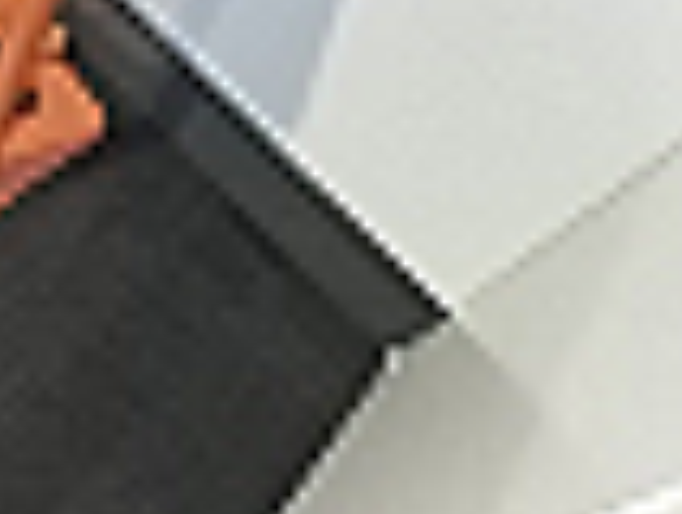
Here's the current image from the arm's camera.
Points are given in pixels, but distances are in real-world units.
Between the spot at pixel (611, 199) and the spot at pixel (482, 263), the distance is 17.0 cm.
The straight-line distance between the spot at pixel (212, 44) and the spot at pixel (276, 494) is 46.2 cm.
The spot at pixel (135, 109) is at a depth of 127.1 cm.
Judging by eye, the spot at pixel (276, 494) is 113.9 cm from the camera.
The distance from the camera to the spot at pixel (212, 44) is 118.8 cm.
In camera coordinates, the spot at pixel (225, 481) has a depth of 111.2 cm.
